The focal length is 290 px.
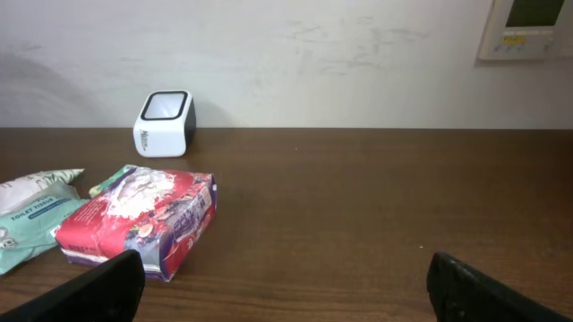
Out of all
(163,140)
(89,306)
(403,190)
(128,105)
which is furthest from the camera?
(128,105)

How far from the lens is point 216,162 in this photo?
0.505 metres

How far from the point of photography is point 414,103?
594 millimetres

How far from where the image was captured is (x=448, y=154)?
513 millimetres

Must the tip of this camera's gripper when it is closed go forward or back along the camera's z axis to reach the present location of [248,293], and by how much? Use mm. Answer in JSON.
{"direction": "forward", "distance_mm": 184}

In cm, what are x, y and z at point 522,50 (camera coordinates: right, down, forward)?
(43.8, -20.1, 52.9)

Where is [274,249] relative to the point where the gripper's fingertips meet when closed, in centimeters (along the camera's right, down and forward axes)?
(-1.0, 6.7, 23.3)

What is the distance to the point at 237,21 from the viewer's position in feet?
1.762

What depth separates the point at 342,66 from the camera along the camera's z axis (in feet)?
1.859

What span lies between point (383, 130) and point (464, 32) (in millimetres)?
224

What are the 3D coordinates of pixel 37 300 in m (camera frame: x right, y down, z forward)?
(-0.053, 0.030, 0.062)

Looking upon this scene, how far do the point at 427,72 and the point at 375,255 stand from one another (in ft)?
1.345

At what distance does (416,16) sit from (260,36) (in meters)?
0.285

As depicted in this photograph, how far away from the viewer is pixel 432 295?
92 mm

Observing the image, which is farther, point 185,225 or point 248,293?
point 185,225

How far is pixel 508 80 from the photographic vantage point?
0.562 metres

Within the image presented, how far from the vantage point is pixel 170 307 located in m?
0.268

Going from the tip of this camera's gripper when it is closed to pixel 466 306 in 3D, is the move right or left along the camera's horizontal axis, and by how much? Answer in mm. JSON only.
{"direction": "right", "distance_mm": 48}

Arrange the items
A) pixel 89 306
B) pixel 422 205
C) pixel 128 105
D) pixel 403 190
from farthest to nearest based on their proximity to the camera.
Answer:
pixel 128 105 → pixel 403 190 → pixel 422 205 → pixel 89 306

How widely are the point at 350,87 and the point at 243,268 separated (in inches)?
16.60

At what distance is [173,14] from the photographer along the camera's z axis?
21.15 inches

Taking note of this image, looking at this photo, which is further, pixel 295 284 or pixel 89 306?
pixel 295 284

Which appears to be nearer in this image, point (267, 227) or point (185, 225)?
point (185, 225)

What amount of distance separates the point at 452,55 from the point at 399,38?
10.8cm

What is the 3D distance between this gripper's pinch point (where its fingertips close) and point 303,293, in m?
0.206

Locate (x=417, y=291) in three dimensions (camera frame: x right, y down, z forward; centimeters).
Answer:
(12.8, 12.6, 27.7)

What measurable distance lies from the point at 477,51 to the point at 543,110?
0.201 m
